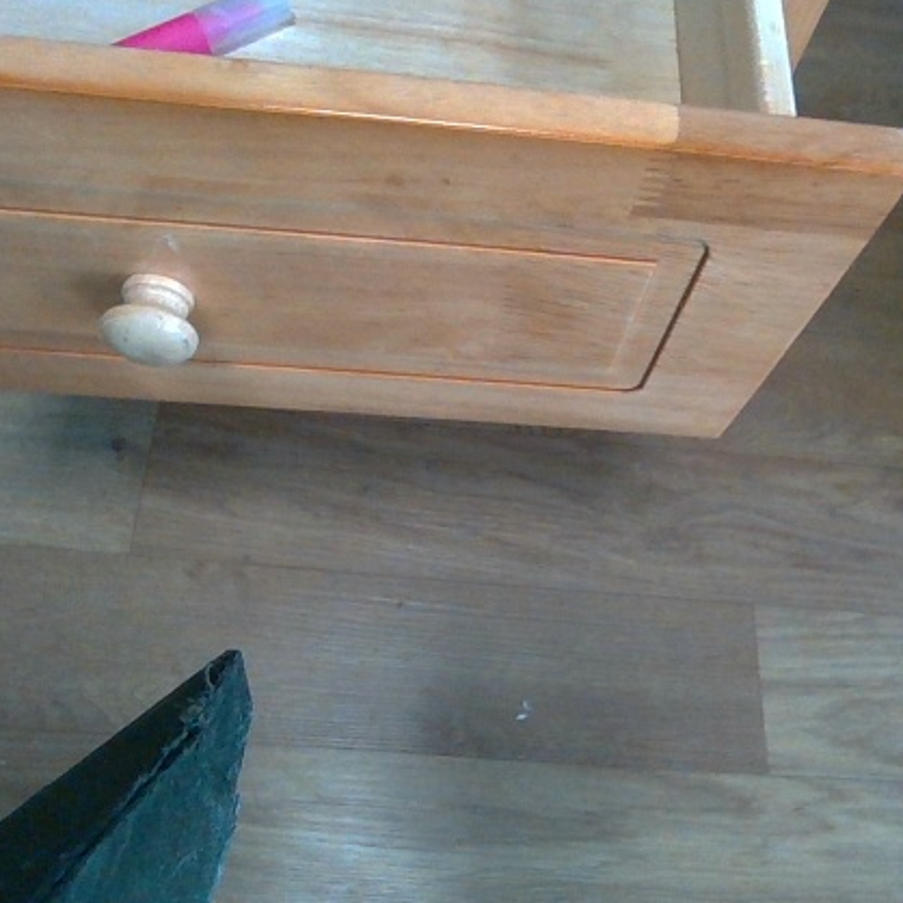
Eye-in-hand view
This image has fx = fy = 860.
Q: To push the round wooden knob seen at [152, 331] off the nearer of the photo's left and right edges, which side of it do I poke, left or right?
A: right
Q: Is the left half of the image free of the round wooden knob seen at [152, 331]?
A: no
Q: Going by the picture, should the pink marker seen at [232, 22] be shifted left or right to make it more off-centre?
A: left
